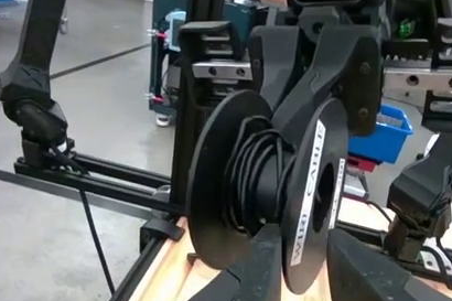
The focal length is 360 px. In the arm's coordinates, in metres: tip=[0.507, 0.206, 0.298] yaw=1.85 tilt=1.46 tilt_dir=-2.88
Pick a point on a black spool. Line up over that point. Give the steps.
Black spool: at (276, 184)
Spot straight below the gripper: (294, 283)
Error right in the image: about -0.010 m
Error up in the image: about 0.023 m
Image right, in the arm's axes = (cos(yaw), sin(yaw)) = (cos(1.85), sin(1.85)) = (-0.276, 0.961)
Image up, in the arm's axes = (-sin(yaw), cos(yaw)) = (-0.961, -0.276)
Move = error right * image right + error up * image up = -0.010 * (-0.276, 0.961) + 0.023 * (-0.961, -0.276) = (-0.019, -0.016) m
Target = tip + move = (0.507, 0.206) + (-0.019, -0.016) = (0.488, 0.190) m
Length of the move = sqrt((-0.019)^2 + (-0.016)^2) = 0.025 m
Lined up to begin with (within 0.02 m)? 0.025 >= 0.02, so no
